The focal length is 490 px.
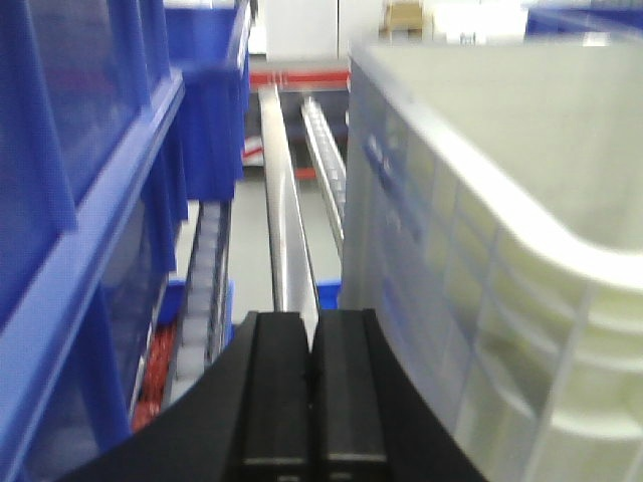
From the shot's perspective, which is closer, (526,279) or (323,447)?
(323,447)

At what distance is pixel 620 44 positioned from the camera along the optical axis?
1.202 feet

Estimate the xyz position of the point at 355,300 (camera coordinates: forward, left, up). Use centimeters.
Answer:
(39.7, -3.6, -6.6)

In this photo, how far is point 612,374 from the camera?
13.0 cm

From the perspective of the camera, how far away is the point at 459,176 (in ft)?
0.544

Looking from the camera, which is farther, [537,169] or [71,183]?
[537,169]

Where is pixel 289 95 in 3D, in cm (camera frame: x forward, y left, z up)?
(100.2, 4.1, 24.7)

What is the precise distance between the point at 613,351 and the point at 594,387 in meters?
0.014

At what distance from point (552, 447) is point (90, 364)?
0.217m

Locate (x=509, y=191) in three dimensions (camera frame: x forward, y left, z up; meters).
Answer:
(0.151, -0.060, 0.008)

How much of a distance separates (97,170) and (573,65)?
13.23 inches

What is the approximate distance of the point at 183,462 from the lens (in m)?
0.065

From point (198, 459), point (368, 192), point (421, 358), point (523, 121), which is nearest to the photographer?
point (198, 459)

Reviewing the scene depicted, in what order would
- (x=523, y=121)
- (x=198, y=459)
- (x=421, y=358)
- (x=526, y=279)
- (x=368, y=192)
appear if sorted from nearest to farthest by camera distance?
(x=198, y=459) < (x=526, y=279) < (x=421, y=358) < (x=368, y=192) < (x=523, y=121)

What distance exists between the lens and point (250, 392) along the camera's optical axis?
89 mm

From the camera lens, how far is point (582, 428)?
0.454ft

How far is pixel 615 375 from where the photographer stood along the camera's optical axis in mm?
130

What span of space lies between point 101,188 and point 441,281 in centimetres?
18.3

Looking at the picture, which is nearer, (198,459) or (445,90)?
(198,459)

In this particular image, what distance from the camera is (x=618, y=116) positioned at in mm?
393

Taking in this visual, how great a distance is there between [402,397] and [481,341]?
0.300 ft

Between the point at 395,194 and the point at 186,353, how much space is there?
9.92 inches

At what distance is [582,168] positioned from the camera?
1.361 feet
